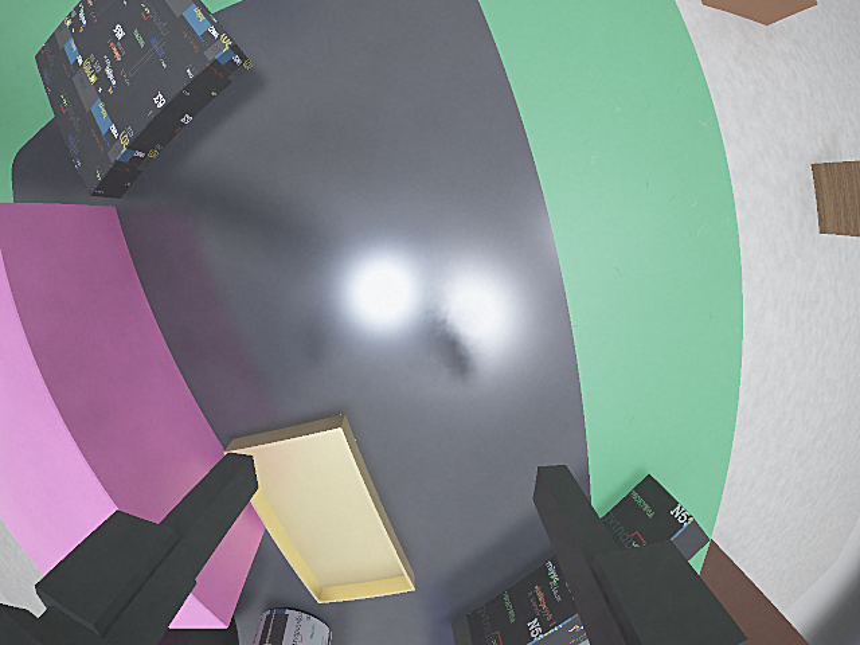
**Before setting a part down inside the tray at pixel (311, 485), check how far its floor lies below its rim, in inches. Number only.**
0.5

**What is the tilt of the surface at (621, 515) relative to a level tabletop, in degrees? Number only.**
90

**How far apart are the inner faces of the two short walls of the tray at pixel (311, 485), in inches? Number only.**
4.5

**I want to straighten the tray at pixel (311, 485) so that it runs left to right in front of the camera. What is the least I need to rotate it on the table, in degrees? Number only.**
75

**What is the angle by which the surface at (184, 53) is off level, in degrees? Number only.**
0

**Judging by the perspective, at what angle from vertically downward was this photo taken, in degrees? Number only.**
13

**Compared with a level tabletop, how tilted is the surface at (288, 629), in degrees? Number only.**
90

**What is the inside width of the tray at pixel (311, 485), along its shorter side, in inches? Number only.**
2.3

